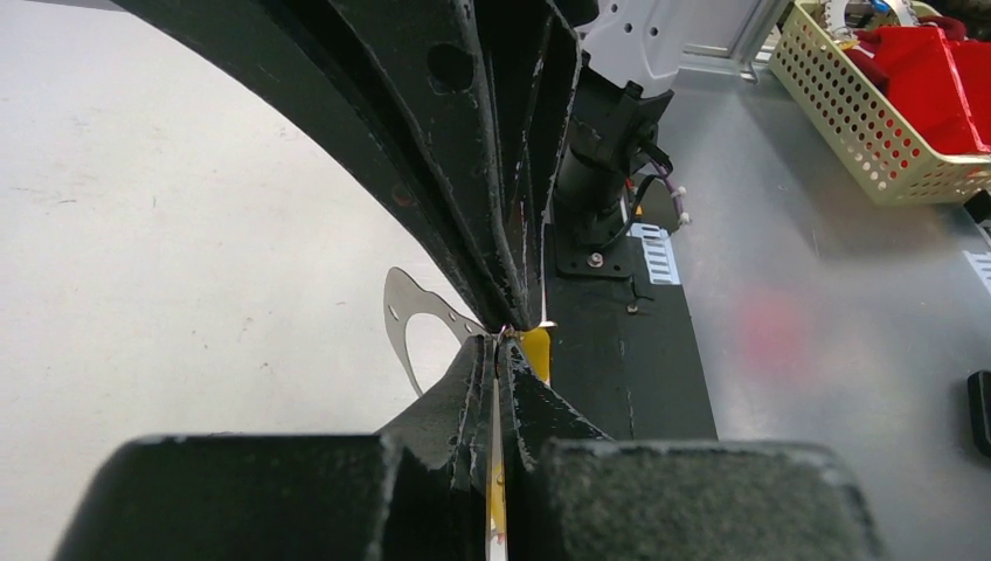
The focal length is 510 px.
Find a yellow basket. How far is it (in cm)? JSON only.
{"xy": [902, 172], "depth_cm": 53.0}
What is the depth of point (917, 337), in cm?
46.8
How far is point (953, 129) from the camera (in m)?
0.514
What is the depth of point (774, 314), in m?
0.462
